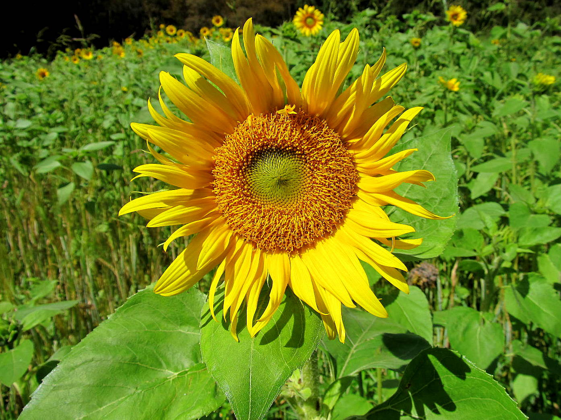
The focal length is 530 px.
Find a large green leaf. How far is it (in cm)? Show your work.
Pixel: (133, 367)
Edges: (20, 417), (199, 338)
Apparent size = sqrt((199 - 20)^2 + (417 - 338)^2) = 196 px
True size ≈ 13.1 cm
Distance = focal length * true size / apparent size = 530 * 13.1 / 196 = 35.4 cm
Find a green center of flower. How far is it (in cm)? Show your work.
Pixel: (276, 175)
Edges: (245, 173), (304, 178)
Apparent size = sqrt((304 - 245)^2 + (178 - 173)^2) = 59 px
True size ≈ 4.5 cm
Distance = focal length * true size / apparent size = 530 * 4.5 / 59 = 40.4 cm
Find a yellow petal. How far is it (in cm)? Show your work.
Pixel: (163, 199)
Edges: (119, 211), (211, 190)
Apparent size = sqrt((211 - 119)^2 + (211 - 190)^2) = 94 px
True size ≈ 6.2 cm
Distance = focal length * true size / apparent size = 530 * 6.2 / 94 = 35.0 cm
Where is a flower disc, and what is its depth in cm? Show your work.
Pixel: (283, 180)
Edges: (215, 177), (356, 183)
Apparent size = sqrt((356 - 215)^2 + (183 - 177)^2) = 141 px
True size ≈ 10.5 cm
Distance = focal length * true size / apparent size = 530 * 10.5 / 141 = 39.5 cm
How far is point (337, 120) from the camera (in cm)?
37.6
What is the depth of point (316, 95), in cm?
36.0
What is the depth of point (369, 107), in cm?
36.4
